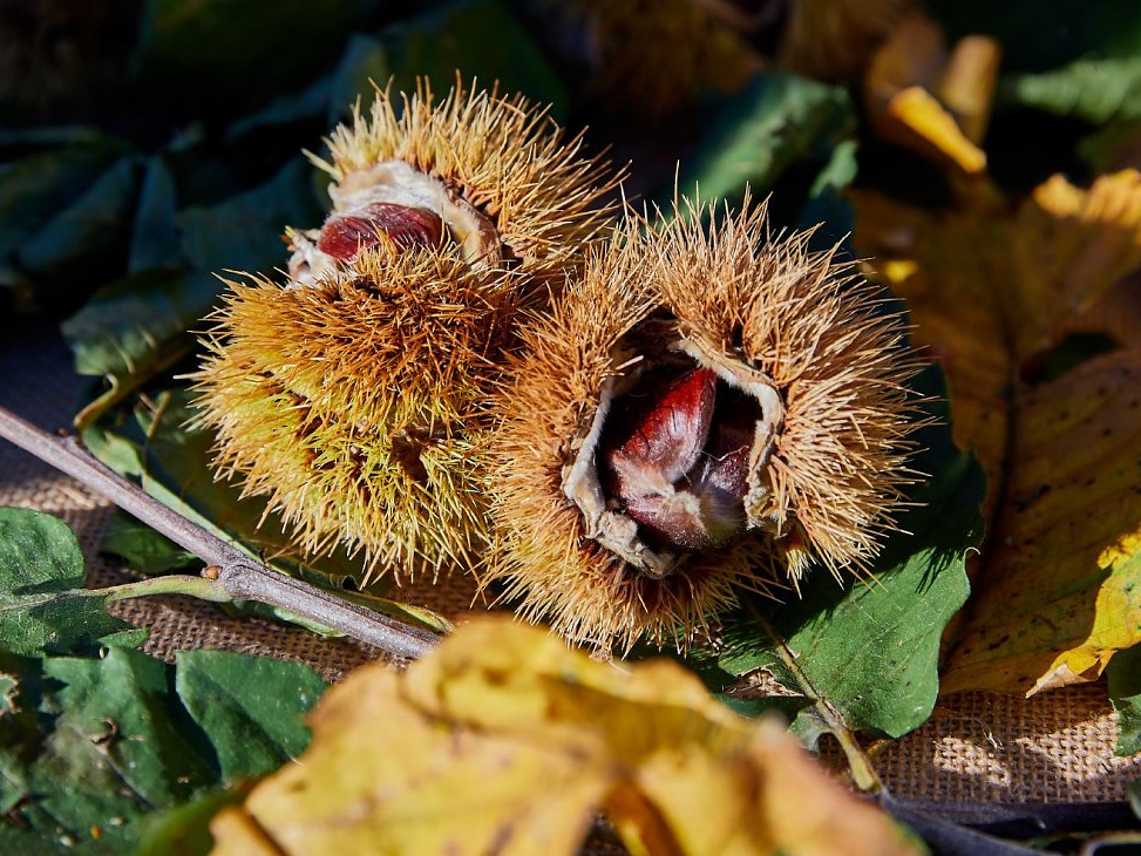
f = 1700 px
So how far away from us is the spiny chestnut husk at x=396, y=328 in this picture? I need it in cm. Leave out the unit.
Answer:
23.2
So how far away from us is the thin stem at x=822, y=706 in this picture? I need it in cm. Leave out the unit.
Answer:
23.8
So how far away from us is the surface at x=1101, y=564 in this picture? I need it in cm. Leave out the unit.
Answer:
24.5
So how far away from us is the surface at x=718, y=340 in this picture? I need it in cm. Leave out the unit.
Answer:
23.1
So how far away from us is the surface at x=629, y=294 in this picture? I need it in cm. Leave out the unit.
Answer:
23.1
